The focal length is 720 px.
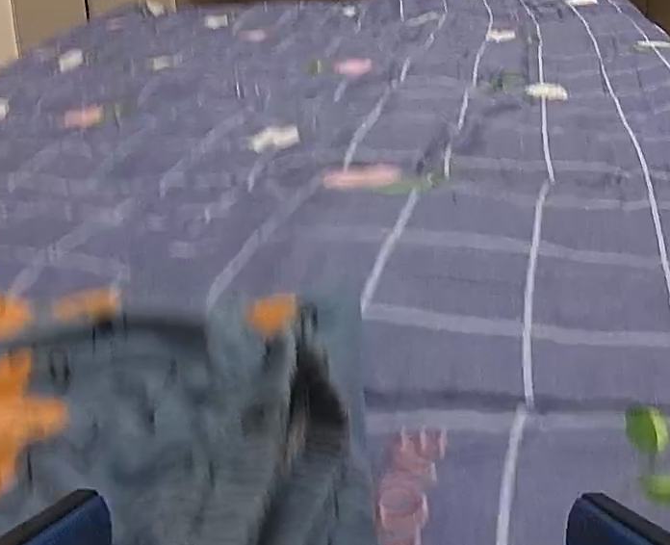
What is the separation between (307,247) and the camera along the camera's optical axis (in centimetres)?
34.2

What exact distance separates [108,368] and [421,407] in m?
0.10

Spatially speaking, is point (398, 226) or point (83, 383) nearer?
point (83, 383)

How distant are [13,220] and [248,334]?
29.6cm

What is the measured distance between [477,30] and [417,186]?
0.53 metres

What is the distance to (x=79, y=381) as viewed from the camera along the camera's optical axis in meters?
0.22

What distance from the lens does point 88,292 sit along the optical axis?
1.137 feet

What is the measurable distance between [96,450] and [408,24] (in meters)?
0.84

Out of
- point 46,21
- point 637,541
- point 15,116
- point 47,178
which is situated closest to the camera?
point 637,541

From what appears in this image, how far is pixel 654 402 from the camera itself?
236 millimetres

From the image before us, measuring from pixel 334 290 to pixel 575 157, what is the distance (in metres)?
0.24

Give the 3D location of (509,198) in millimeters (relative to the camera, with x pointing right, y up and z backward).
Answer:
(97, 42, -388)

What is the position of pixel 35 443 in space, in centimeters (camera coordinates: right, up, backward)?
(-9.0, -5.0, -19.6)

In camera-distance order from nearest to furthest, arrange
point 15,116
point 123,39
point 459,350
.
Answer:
point 459,350, point 15,116, point 123,39

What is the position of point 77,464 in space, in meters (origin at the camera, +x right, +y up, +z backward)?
(-0.073, -0.054, -0.189)

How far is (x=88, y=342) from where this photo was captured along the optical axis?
231 mm

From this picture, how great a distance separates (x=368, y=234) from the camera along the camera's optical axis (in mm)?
349

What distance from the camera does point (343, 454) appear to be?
0.20 meters

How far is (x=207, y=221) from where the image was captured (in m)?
0.41

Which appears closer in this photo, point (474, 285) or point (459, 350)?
point (459, 350)

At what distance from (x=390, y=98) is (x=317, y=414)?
0.42 meters

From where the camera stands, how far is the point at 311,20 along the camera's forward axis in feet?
3.61

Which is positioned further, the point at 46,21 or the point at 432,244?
the point at 46,21
